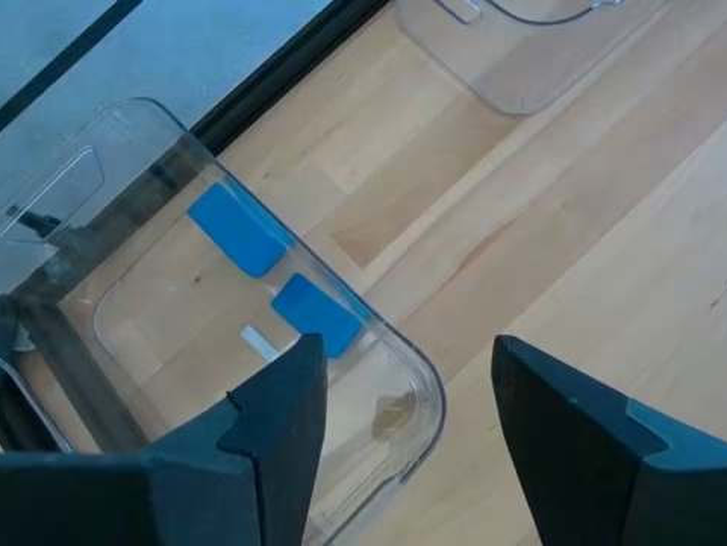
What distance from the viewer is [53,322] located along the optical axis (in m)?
0.364

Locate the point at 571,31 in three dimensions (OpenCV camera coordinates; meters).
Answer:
(0.155, -0.180, 0.365)

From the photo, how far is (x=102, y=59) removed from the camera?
4.526ft

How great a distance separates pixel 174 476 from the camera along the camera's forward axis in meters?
0.042

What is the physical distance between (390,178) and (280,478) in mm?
306

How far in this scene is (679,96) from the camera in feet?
1.114

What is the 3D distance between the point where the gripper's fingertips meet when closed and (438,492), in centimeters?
22.9

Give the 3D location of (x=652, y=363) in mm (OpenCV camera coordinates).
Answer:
(179, 56, 303)

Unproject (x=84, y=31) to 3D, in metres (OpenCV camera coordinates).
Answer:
(-0.818, -0.708, 1.427)

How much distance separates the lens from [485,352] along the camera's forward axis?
12.59 inches

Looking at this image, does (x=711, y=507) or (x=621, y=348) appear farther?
(x=621, y=348)

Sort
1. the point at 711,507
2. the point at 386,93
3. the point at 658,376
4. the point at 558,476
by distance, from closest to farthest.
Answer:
the point at 711,507
the point at 558,476
the point at 658,376
the point at 386,93

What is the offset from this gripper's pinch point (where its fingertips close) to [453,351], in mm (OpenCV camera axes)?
(49, 31, 214)

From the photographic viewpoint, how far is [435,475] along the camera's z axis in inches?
12.04

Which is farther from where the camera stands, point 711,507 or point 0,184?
point 0,184

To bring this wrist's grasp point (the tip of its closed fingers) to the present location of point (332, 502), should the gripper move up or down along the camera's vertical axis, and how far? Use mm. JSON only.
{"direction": "down", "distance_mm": 126}

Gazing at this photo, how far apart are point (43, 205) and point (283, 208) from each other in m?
0.158

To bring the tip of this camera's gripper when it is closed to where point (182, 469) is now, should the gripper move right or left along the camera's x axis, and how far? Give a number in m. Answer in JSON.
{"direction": "left", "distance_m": 0.026}

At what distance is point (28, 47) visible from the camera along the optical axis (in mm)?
1441

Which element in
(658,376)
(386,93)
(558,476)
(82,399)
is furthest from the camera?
(386,93)

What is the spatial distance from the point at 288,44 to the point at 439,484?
0.338 m

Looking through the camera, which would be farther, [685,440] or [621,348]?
[621,348]

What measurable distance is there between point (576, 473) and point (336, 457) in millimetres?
267

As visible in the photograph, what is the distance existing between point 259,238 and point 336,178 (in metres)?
0.077

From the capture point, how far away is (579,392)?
0.251ft

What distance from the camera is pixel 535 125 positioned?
351 millimetres

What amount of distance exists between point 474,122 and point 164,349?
0.921ft
